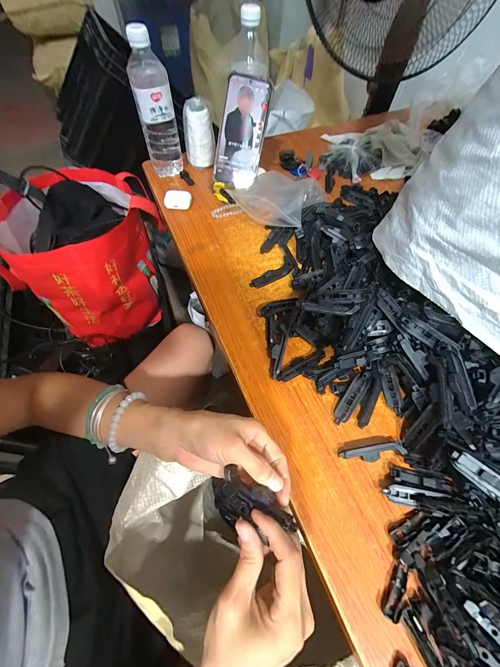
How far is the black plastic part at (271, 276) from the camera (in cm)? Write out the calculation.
Edges: (249, 286), (292, 266)
Actual span: about 7.6 cm
Span in pixels = sqrt((292 - 249)^2 + (286 - 266)^2) = 47 px
Focal length: about 270 px
Depth = focal length * actual span / span in pixels = 270 * 7.6 / 47 = 43.7 cm
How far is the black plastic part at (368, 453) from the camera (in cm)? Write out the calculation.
Edges: (340, 457), (403, 446)
Actual span: about 7.1 cm
Span in pixels = sqrt((403 - 340)^2 + (457 - 446)^2) = 64 px
Depth = focal length * actual span / span in pixels = 270 * 7.1 / 64 = 30.0 cm
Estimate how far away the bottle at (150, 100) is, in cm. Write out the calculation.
Edges: (133, 22), (174, 176)
Actual span: about 29.1 cm
Span in pixels = sqrt((174 - 133)^2 + (176 - 22)^2) = 159 px
Depth = focal length * actual span / span in pixels = 270 * 29.1 / 159 = 49.4 cm
